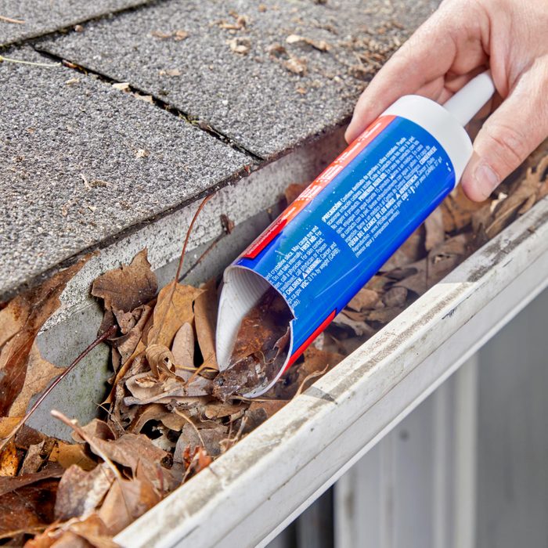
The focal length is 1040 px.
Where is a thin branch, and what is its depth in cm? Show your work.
Location: (179, 266)
Edge pixels: (151, 343), (206, 196)
Span in pixels = sqrt((206 - 151)^2 + (343 - 196)^2) = 157 px
Real span ≈ 8.3 cm
Distance from the camera = focal length * real span / span in pixels = 1040 * 8.3 / 157 = 55.0 cm
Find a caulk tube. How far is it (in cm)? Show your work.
Location: (352, 218)
Edge pixels: (218, 363), (488, 74)
Span in pixels = sqrt((488 - 218)^2 + (363 - 74)^2) = 396 px
Real span ≈ 21.2 cm
Distance from the camera = focal length * real span / span in pixels = 1040 * 21.2 / 396 = 55.7 cm
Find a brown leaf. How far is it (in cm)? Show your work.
Location: (257, 347)
Edge pixels: (223, 401), (282, 297)
Span in pixels = sqrt((282 - 223)^2 + (401 - 297)^2) = 120 px
Real span ≈ 6.3 cm
Distance from the camera = focal length * real span / span in pixels = 1040 * 6.3 / 120 = 54.6 cm
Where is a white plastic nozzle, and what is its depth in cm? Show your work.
Location: (471, 98)
Edge pixels: (454, 116), (490, 72)
Span in pixels = sqrt((490 - 454)^2 + (116 - 72)^2) = 57 px
Real span ≈ 3.4 cm
Distance from the camera = focal length * real span / span in pixels = 1040 * 3.4 / 57 = 62.0 cm
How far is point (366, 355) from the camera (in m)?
0.516
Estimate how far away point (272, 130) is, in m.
0.584
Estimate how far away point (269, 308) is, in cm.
56.8
